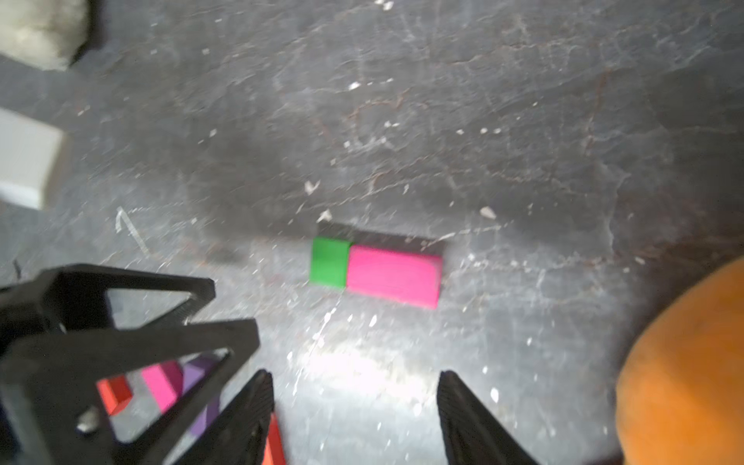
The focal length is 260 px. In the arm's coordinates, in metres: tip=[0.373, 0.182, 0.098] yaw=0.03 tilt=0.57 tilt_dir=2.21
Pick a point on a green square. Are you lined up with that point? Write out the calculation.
Green square: at (329, 265)
Where the gripper would land: (407, 312)
Offset right in the picture ~ -0.051 m
Offset up in the picture ~ 0.030 m
Picture right, in the arm's axes = (cos(yaw), sin(yaw)) = (cos(0.03), sin(0.03)) = (1.000, 0.030)
Picture up, in the arm's axes = (-sin(yaw), cos(yaw)) = (-0.030, 1.000)
Move = offset right * picture right + offset up * picture up = -0.051 * (1.000, 0.030) + 0.030 * (-0.030, 1.000) = (-0.052, 0.028) m
Goal = tip + move = (0.373, 0.182) + (-0.052, 0.028) = (0.321, 0.210) m
Length of the move = sqrt((-0.052)**2 + 0.028**2) = 0.059 m
Lined up (within 0.02 m)? 0.059 >= 0.02, so no
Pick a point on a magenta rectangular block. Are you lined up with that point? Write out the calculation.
Magenta rectangular block: at (401, 276)
Where the gripper would land: (407, 312)
Offset right in the picture ~ -0.001 m
Offset up in the picture ~ 0.025 m
Picture right, in the arm's axes = (cos(yaw), sin(yaw)) = (cos(0.03), sin(0.03)) = (1.000, 0.030)
Picture up, in the arm's axes = (-sin(yaw), cos(yaw)) = (-0.030, 1.000)
Move = offset right * picture right + offset up * picture up = -0.001 * (1.000, 0.030) + 0.025 * (-0.030, 1.000) = (-0.002, 0.025) m
Goal = tip + move = (0.373, 0.182) + (-0.002, 0.025) = (0.371, 0.207) m
Length of the move = sqrt((-0.002)**2 + 0.025**2) = 0.025 m
Lined up (within 0.02 m)? 0.025 >= 0.02, so no
